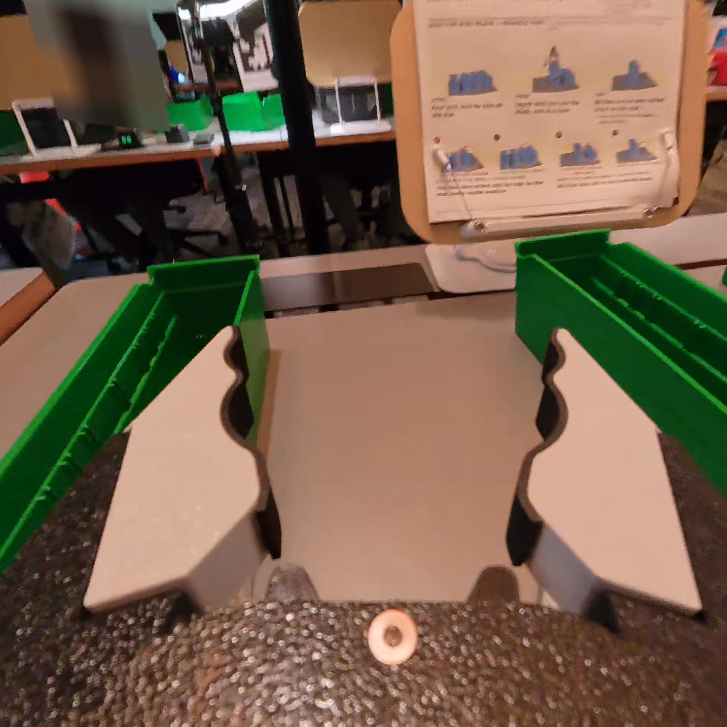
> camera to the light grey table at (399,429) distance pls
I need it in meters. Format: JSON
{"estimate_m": 0.343}
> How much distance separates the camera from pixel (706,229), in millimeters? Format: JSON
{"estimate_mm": 610}
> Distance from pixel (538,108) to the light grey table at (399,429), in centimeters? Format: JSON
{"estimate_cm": 36.3}
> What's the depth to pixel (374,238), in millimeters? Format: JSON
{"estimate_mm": 2343}
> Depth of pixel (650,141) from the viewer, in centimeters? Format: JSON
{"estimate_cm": 41.1}
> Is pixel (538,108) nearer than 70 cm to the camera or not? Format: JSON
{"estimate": true}
